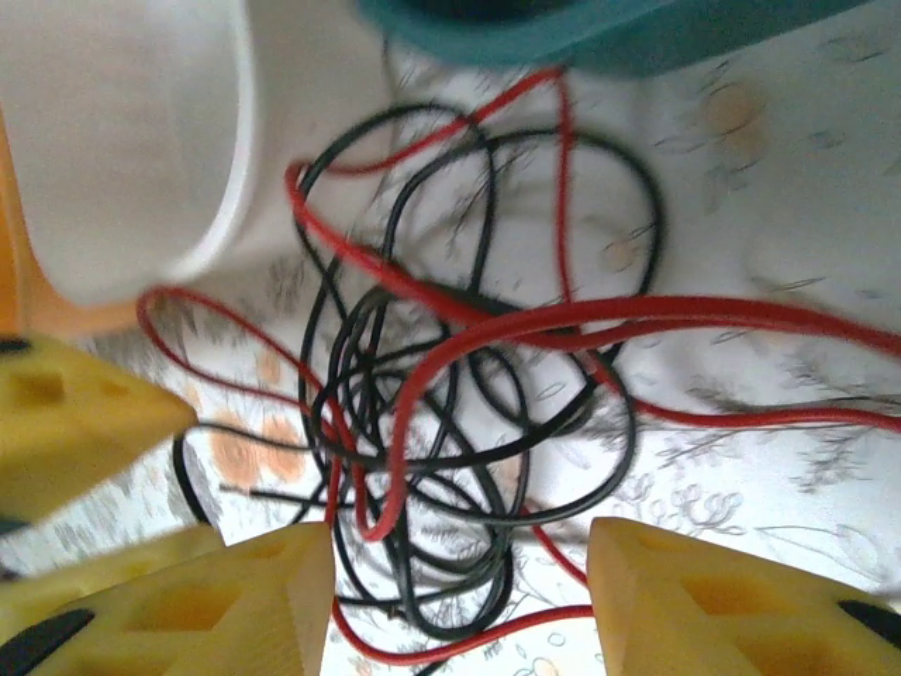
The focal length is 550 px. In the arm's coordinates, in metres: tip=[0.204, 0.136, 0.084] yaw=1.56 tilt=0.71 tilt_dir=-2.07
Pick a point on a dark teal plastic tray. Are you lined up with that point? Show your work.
Dark teal plastic tray: at (606, 35)
Spot straight below the gripper: (621, 435)
Error right in the picture ≈ 0.020 m, after correcting for the viewing angle (in raw pixels, the point is left of the landing spot)
Error up in the picture ≈ 0.080 m
Picture right, in the arm's axes = (cos(yaw), sin(yaw)) = (cos(1.56), sin(1.56)) = (0.011, 1.000)
Picture up, in the arm's axes = (-sin(yaw), cos(yaw)) = (-1.000, 0.011)
Move = error right × picture right + error up × picture up = 0.020 × (0.011, 1.000) + 0.080 × (-1.000, 0.011) = (-0.080, 0.021) m
Goal = tip + move = (0.204, 0.136) + (-0.080, 0.021) = (0.124, 0.157) m
Length of the move = √((-0.080)² + 0.021²) = 0.083 m
Lined up (within 0.02 m)? 0.083 ≥ 0.02, so no
